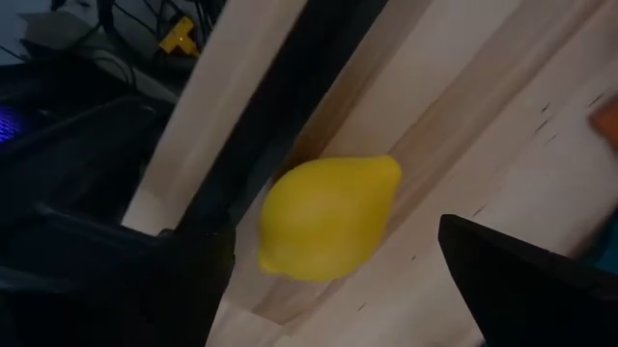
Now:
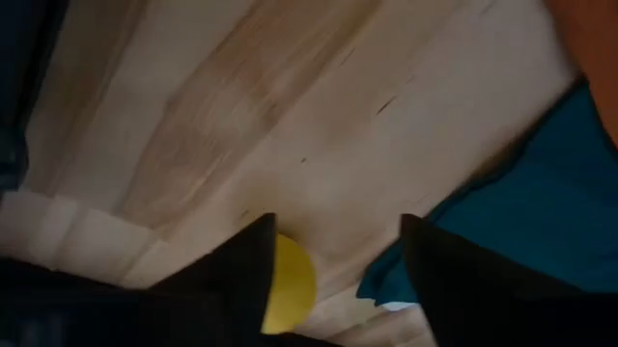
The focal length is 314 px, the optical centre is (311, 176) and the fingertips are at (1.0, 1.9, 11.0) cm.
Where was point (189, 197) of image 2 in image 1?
[316, 295]
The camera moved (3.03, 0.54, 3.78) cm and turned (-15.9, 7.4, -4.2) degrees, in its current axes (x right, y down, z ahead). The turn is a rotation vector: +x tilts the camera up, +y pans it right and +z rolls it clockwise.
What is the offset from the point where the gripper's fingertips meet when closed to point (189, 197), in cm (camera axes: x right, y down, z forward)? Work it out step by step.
In image 1: (316, 295)
Lens distortion: small
With the camera's turn undone = (316, 295) rotated by (15.9, -7.4, 4.2) degrees = (271, 202)
Disparity in x = 271 − 189 = 82 px
Pixels from centre = 271 − 311 = -40 px
Depth = (focal length × move right − pixels from centre × move ahead) / disparity = (314 × 3.03 − (-40) × 3.78) / 82 = (951.42 − (-151.2)) / 82 = 1102.62 / 82 = 13.4 cm
Right of the camera = (x − centre x) × depth / focal length = (189 − 311) × 13.4 / 314 = -5.2 cm
Down from the camera = (y − centre y) × depth / focal length = (197 − 176) × 13.4 / 314 = 0.9 cm
Offset = (right, down, depth) − fingertips = (-5.2, 0.9, 13.4) − (1.0, 1.9, 11.0) = (-6.2, -1.0, 2.4) cm
Between the fingers? no
